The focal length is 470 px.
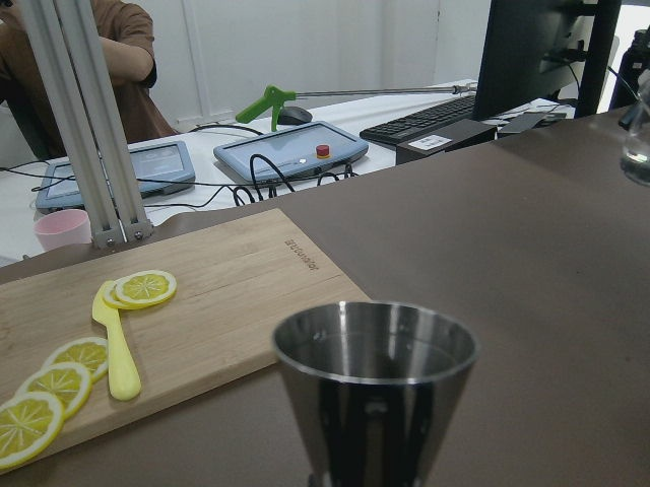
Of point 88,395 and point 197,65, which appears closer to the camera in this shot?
point 88,395

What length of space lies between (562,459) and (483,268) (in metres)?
0.227

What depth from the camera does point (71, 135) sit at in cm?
50.8

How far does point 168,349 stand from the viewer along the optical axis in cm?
40.6

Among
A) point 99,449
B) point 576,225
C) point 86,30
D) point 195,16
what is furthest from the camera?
point 195,16

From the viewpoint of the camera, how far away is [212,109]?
2497 millimetres

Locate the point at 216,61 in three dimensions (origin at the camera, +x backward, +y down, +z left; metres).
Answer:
(-2.395, -0.939, 0.551)

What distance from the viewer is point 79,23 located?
466 millimetres

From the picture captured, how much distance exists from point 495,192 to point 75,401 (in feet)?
1.853

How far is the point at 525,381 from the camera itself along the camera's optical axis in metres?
0.381

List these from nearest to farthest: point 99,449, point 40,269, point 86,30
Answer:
1. point 99,449
2. point 86,30
3. point 40,269

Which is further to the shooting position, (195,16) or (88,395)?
(195,16)

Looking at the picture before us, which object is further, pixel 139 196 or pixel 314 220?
pixel 314 220

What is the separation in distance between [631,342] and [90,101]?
0.575 m

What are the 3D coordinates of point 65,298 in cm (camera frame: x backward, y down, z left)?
(-47.1, 5.3, 26.0)

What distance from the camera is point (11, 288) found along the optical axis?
49.1cm

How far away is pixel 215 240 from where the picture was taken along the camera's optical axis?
555mm

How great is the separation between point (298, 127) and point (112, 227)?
68.7 centimetres

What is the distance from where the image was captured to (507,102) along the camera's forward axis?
0.891 meters

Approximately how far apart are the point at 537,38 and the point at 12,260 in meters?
0.964

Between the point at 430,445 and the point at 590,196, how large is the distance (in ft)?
2.032

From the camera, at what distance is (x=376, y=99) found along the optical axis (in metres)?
1.449

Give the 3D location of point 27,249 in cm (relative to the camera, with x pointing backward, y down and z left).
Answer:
(-79.3, 0.5, 50.1)
